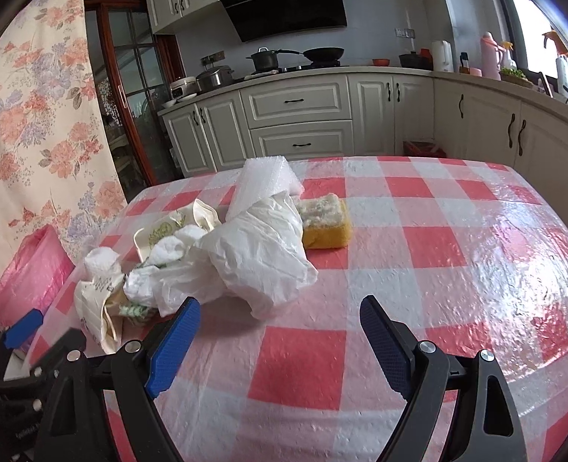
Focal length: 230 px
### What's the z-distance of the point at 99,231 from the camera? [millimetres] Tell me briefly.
The point at 99,231 sits about 562 mm away.

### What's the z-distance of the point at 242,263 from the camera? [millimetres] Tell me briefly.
The point at 242,263 sits about 135 mm away.

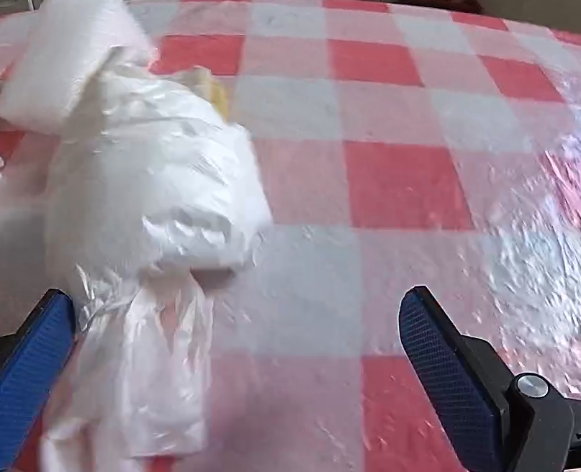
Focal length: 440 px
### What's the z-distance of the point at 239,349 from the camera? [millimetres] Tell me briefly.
The point at 239,349 sits about 147 mm away.

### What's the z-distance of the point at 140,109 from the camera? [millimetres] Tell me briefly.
The point at 140,109 sits about 131 mm away.

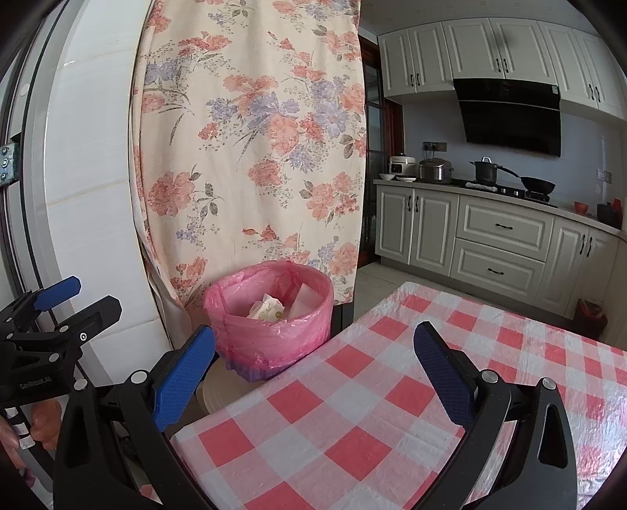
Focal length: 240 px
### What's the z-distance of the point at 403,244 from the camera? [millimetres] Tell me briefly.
The point at 403,244 sits about 1965 mm away.

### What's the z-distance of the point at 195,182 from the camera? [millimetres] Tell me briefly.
The point at 195,182 sits about 459 mm away.

